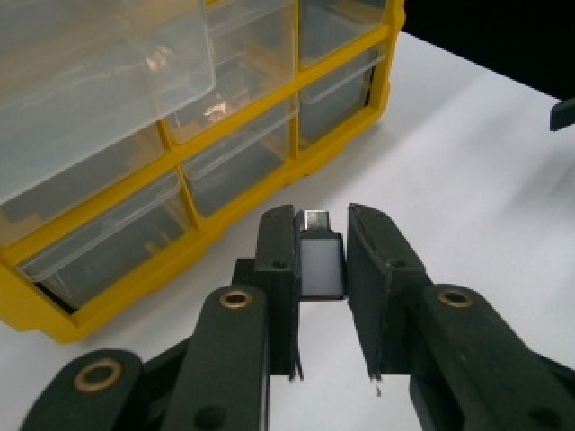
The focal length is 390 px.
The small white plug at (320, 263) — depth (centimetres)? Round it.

9

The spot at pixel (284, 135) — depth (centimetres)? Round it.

36

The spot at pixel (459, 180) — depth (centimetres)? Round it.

41

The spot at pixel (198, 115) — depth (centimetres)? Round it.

26

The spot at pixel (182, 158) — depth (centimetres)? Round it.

27

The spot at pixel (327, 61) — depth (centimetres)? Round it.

33

